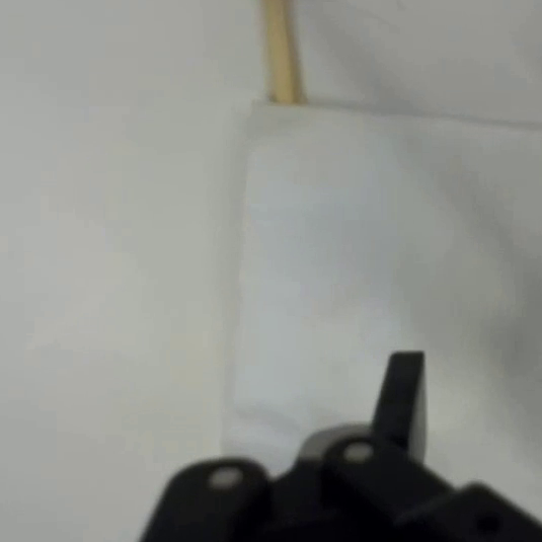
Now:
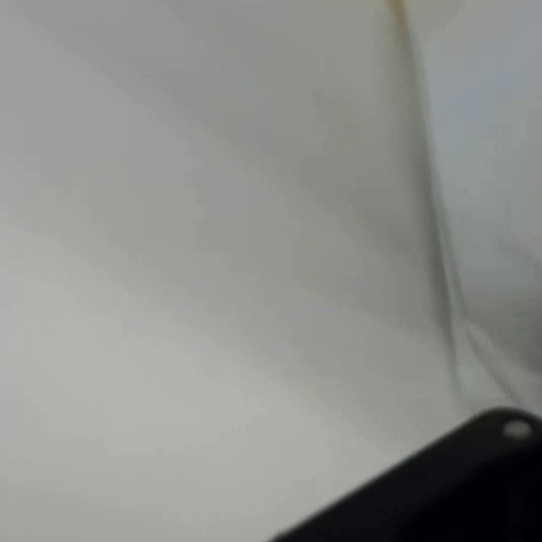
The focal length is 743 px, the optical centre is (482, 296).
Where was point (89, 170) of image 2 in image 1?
out of view
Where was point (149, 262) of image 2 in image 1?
[4, 276]
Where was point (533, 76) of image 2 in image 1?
[382, 203]
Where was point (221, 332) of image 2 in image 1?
[54, 351]
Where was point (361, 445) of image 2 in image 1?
[157, 481]
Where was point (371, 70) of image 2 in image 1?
[241, 163]
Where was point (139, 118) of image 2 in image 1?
[27, 153]
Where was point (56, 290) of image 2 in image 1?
out of view
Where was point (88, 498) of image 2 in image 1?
out of view
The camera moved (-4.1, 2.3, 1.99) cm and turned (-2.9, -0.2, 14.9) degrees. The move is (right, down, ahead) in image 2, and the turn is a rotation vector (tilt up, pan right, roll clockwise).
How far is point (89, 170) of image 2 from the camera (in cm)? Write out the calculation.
In image 1: out of view, so can't triangulate
Depth by eye ≈ 15.3 cm
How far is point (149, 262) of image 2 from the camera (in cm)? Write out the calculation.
In image 1: (4, 276)
Lens distortion: small
Without the rotation = (4, 276) rotated by (2.9, 0.2, -14.9) degrees = (14, 362)
Parallax in x = 14 - 149 = -135 px
Pixels from centre = 14 - 482 = -468 px
Depth = (focal length · move right - pixels from centre · move ahead) / parallax = (743 · (-4.1) - (-468) · 1.99) / (-135) = (-3046.3 - (-931.32)) / (-135) = -2114.98 / (-135) = 15.7 cm
